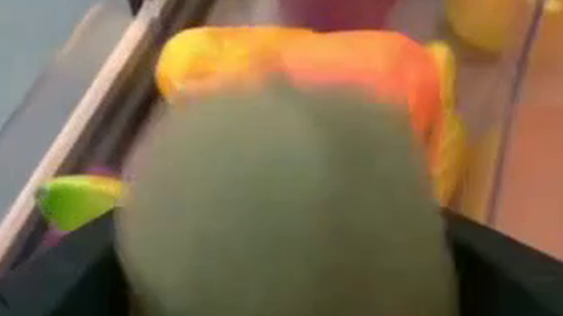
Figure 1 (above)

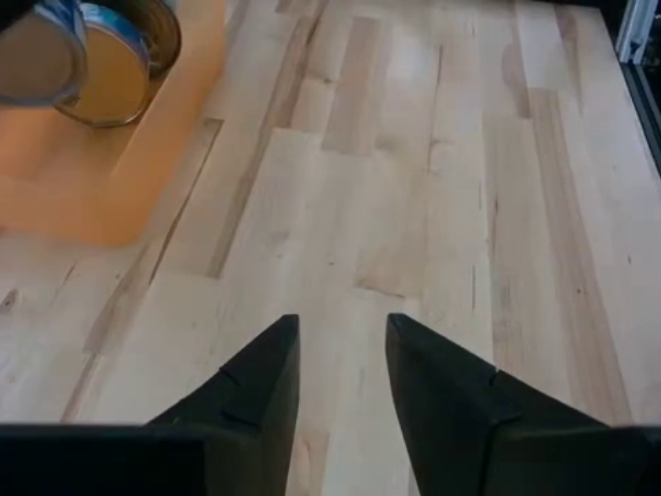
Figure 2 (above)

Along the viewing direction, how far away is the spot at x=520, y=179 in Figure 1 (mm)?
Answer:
It's about 298mm away.
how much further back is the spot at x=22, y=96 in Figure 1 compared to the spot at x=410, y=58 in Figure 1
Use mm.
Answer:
The spot at x=22, y=96 in Figure 1 sits 1272mm further back.
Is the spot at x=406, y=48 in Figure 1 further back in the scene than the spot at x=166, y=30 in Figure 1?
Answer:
no
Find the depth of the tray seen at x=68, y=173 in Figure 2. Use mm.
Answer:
335mm from the camera.
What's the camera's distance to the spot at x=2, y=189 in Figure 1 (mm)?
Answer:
Looks like 298mm.
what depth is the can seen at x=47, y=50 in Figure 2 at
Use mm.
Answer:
The depth is 248mm.
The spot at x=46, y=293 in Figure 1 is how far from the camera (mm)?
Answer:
The depth is 71mm.
